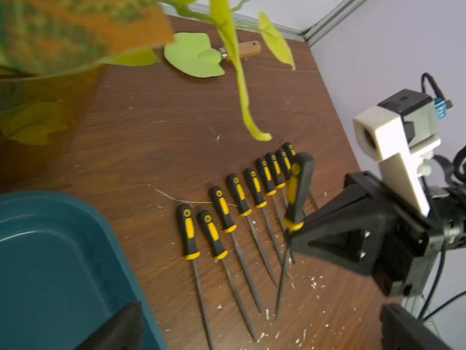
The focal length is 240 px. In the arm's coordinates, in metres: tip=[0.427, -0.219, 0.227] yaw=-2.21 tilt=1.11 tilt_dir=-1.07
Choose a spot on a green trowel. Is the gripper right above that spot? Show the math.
Green trowel: at (191, 54)
Going straight down, the gripper lands at: (118, 306)
Error right in the picture ≈ 0.021 m
Error up in the picture ≈ 0.332 m
Picture right, in the arm's axes = (cos(yaw), sin(yaw)) = (cos(-2.21), sin(-2.21)) = (-0.597, -0.803)
Picture up, in the arm's axes = (-sin(yaw), cos(yaw)) = (0.803, -0.597)
Move = error right * picture right + error up * picture up = 0.021 * (-0.597, -0.803) + 0.332 * (0.803, -0.597) = (0.254, -0.215) m
Goal = tip + move = (0.427, -0.219) + (0.254, -0.215) = (0.681, -0.434) m
Length of the move = sqrt(0.254^2 + (-0.215)^2) = 0.333 m
Lined up (within 0.02 m)? 0.333 >= 0.02, so no
